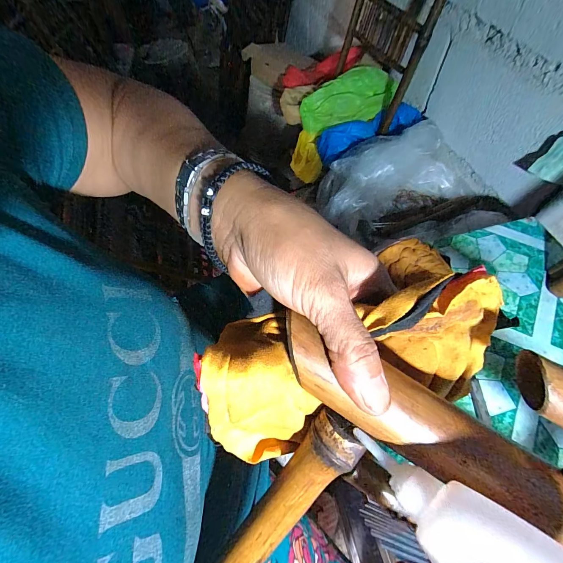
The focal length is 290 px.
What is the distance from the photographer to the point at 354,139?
74.2cm

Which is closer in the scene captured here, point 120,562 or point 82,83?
point 120,562

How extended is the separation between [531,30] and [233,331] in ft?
2.32

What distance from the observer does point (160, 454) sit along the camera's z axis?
184 millimetres

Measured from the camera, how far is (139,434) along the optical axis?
0.18 m

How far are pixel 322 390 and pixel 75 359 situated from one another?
13.3 centimetres

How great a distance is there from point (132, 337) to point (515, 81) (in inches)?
29.57

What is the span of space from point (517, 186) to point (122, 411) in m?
0.75

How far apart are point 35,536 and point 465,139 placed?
2.896 feet

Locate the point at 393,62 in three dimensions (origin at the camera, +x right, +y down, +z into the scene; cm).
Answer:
(27.2, -53.4, 70.2)

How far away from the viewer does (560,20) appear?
0.45 meters

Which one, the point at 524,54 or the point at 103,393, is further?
the point at 524,54

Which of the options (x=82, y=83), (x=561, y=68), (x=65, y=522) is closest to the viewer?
(x=65, y=522)

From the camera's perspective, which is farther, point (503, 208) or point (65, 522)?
point (503, 208)

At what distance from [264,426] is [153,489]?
0.266ft

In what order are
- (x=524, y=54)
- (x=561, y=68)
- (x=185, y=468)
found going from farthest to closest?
1. (x=524, y=54)
2. (x=561, y=68)
3. (x=185, y=468)

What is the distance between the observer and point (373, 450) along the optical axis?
0.460 ft

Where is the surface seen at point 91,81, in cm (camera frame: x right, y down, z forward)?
(-15.0, -15.8, 22.7)

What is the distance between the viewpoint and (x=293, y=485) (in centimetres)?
16.1

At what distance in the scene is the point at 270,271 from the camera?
0.13m

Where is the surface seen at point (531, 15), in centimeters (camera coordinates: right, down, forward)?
(41.6, -44.1, 47.8)

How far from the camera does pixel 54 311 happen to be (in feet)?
0.51

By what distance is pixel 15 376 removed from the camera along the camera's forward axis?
5.18 inches
